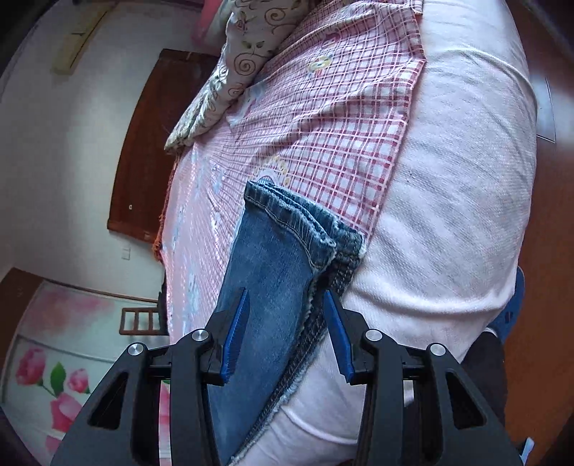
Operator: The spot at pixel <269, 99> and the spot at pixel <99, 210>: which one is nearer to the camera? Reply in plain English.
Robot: Of the two, the spot at pixel <269, 99> and the spot at pixel <99, 210>, the one nearest the camera is the spot at pixel <269, 99>.
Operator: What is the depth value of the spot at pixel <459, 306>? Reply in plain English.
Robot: The camera depth at the spot at pixel <459, 306> is 9.1 centimetres.
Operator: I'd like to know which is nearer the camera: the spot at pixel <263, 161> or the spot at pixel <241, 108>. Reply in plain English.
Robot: From the camera's viewpoint, the closer of the spot at pixel <263, 161> and the spot at pixel <241, 108> is the spot at pixel <263, 161>.
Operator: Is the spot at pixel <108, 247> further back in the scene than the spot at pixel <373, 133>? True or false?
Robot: true
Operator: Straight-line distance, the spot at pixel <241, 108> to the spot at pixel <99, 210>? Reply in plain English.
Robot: In the real scene, the spot at pixel <241, 108> and the spot at pixel <99, 210> are separated by 199.1 centimetres, point to point.
